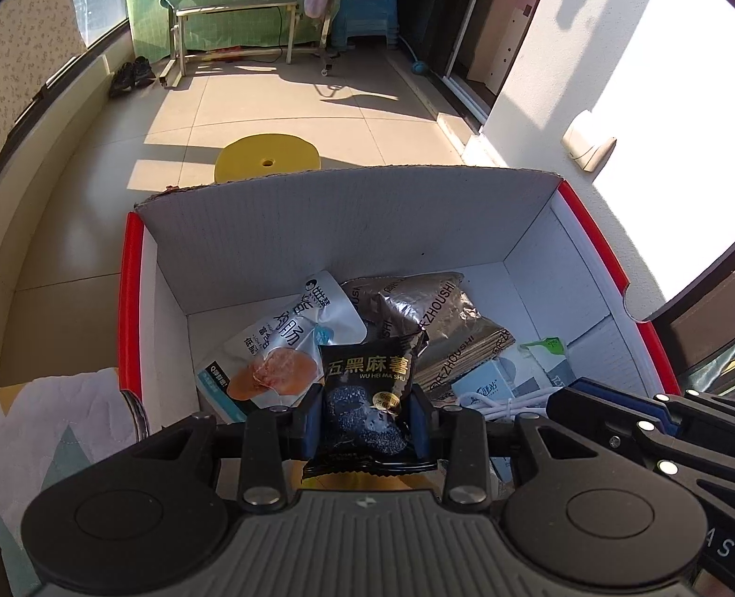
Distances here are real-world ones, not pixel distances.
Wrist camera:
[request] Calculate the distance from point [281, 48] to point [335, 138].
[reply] Approx. 78.9 cm
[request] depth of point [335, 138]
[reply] Approx. 102.7 cm
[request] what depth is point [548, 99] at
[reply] Approx. 68.5 cm
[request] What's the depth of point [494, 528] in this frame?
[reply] Approx. 4.9 cm
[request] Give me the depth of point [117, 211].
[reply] Approx. 73.7 cm
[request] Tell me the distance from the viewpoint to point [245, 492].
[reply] Approx. 5.9 cm
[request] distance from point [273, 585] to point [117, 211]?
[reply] Approx. 99.0 cm
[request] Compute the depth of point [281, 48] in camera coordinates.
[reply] Approx. 131.0 cm
